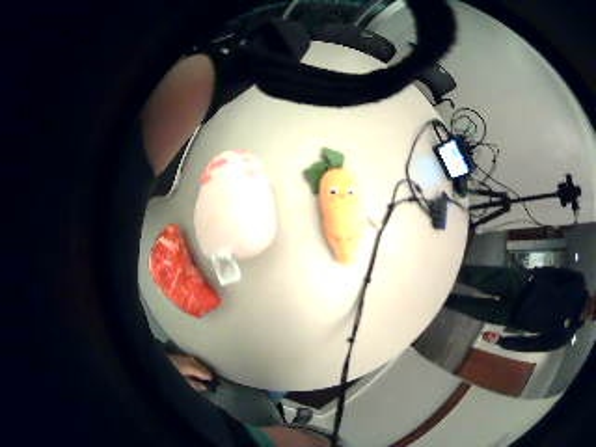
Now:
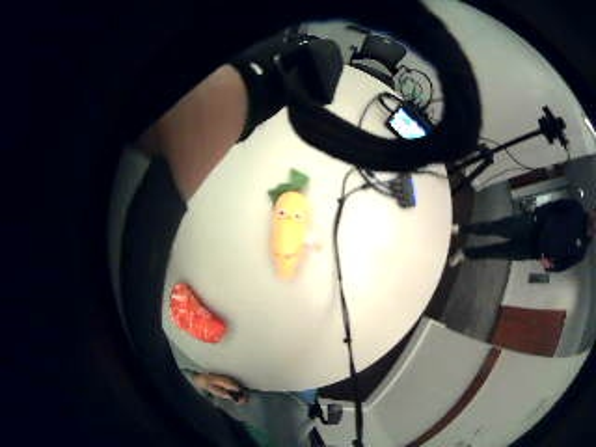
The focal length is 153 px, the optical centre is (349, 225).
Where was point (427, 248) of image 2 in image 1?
[442, 271]
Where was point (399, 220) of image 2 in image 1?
[429, 239]
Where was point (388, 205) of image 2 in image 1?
[424, 222]
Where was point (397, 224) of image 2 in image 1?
[427, 242]
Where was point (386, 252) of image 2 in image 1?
[413, 264]
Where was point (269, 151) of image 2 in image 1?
[337, 131]
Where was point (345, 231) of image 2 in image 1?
[388, 234]
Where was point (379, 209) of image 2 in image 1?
[417, 223]
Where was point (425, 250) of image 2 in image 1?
[440, 272]
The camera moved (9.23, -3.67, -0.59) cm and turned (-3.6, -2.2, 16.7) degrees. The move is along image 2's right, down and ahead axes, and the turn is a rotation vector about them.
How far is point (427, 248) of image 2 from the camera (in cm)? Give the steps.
Same point in image 1: (442, 271)
Lens distortion: too large to triangulate
Estimated depth ≈ 36.3 cm
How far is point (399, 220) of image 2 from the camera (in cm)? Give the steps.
Same point in image 1: (429, 239)
Lens distortion: too large to triangulate
Estimated depth ≈ 33.6 cm
